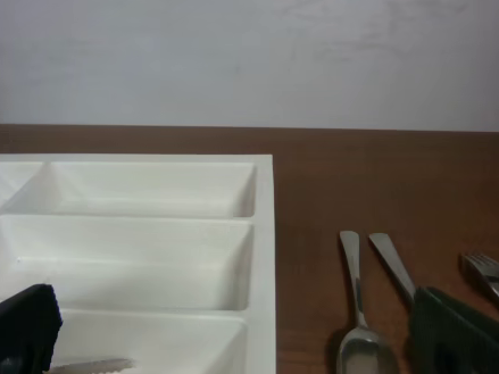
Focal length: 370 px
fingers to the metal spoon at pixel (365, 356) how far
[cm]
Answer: 21.3
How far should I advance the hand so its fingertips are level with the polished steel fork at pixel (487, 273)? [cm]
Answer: 17.5
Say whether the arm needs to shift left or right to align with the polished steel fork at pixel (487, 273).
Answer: right
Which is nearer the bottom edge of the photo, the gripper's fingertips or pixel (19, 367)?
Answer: pixel (19, 367)
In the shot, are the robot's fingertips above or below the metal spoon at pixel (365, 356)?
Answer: above
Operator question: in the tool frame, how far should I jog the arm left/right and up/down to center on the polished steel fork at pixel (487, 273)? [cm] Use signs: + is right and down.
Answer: 21.7, 13.9
